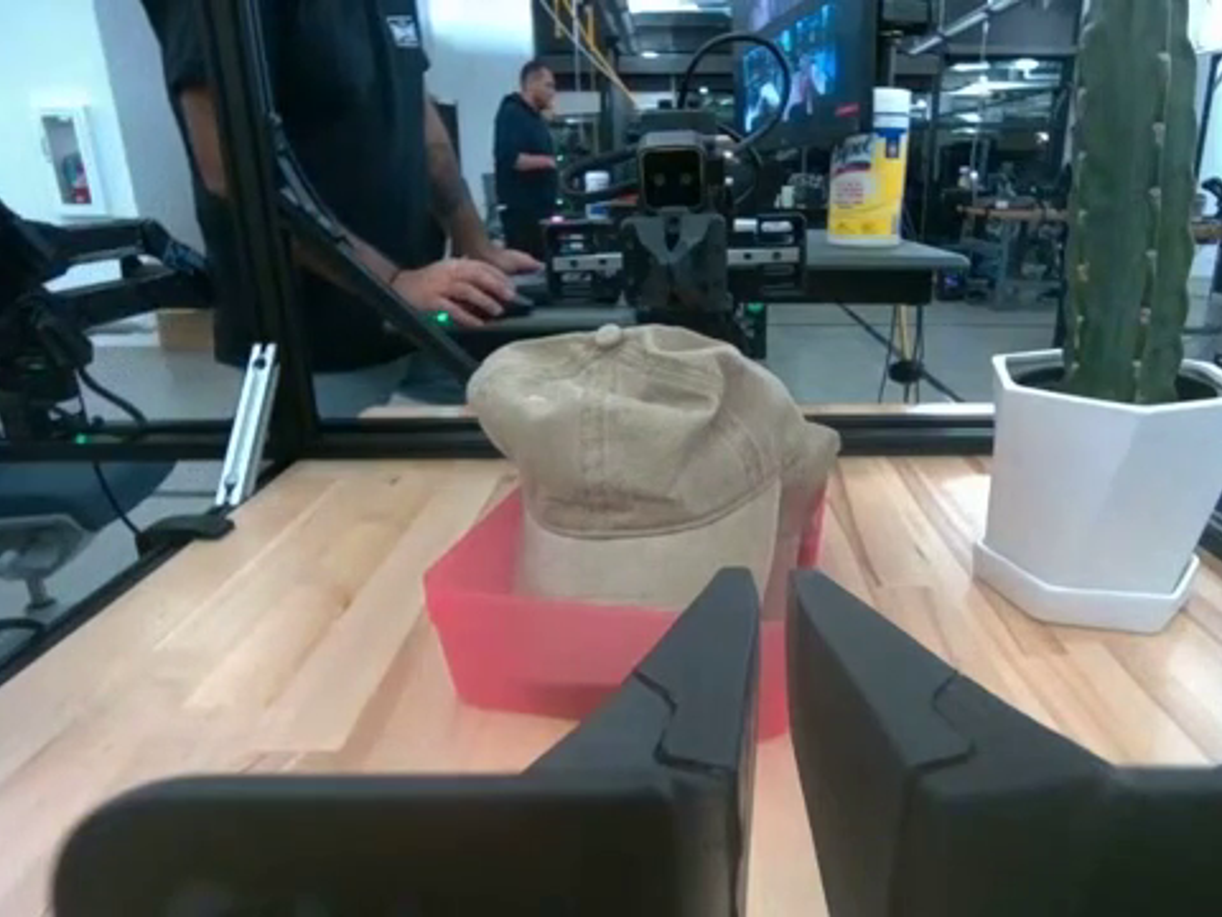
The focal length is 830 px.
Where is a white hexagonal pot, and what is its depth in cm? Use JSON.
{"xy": [1113, 469], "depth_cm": 43.8}
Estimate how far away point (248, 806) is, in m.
0.034
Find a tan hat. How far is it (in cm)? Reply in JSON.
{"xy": [670, 457], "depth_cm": 41.9}
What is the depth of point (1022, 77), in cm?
506.9
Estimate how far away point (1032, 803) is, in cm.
4.8
